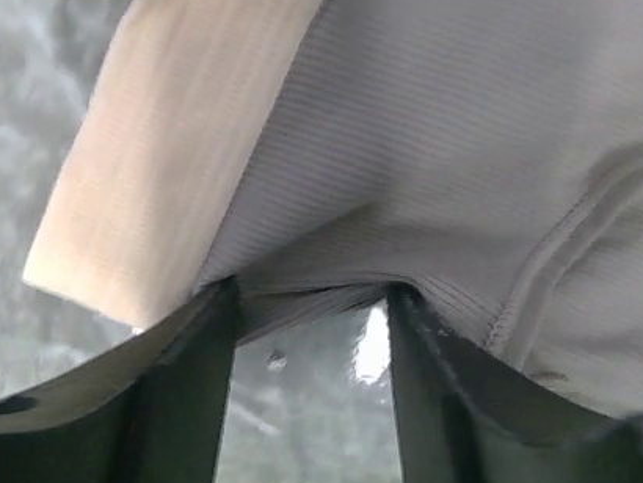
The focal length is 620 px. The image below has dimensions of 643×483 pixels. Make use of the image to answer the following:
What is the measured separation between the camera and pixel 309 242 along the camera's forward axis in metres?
0.145

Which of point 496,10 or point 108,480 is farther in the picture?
point 496,10

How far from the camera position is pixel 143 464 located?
0.279ft

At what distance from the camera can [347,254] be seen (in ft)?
0.477

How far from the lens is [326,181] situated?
0.136 m

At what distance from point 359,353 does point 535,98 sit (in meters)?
0.078

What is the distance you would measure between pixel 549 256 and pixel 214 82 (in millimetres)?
88

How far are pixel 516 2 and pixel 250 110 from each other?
0.200 feet

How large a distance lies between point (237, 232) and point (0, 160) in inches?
2.21

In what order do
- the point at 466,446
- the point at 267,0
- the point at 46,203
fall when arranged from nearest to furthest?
the point at 466,446 → the point at 267,0 → the point at 46,203

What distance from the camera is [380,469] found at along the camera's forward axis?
179mm

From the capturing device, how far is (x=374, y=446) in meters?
0.176

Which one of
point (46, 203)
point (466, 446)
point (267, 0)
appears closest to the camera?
point (466, 446)

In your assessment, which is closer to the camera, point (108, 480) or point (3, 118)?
point (108, 480)

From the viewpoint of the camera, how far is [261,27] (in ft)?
0.402

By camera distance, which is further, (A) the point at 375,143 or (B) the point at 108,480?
(A) the point at 375,143

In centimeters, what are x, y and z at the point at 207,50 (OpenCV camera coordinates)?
(-2.3, -3.9, 12.3)

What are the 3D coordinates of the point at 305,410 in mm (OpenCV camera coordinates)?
(-4, 46, 169)

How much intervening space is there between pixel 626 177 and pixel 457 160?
0.139ft

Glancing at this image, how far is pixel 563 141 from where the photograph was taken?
13.9 cm

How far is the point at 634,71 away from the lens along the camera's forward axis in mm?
133

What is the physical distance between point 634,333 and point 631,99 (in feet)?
0.197

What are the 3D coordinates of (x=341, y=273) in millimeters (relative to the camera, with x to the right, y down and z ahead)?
(5, 8, 146)
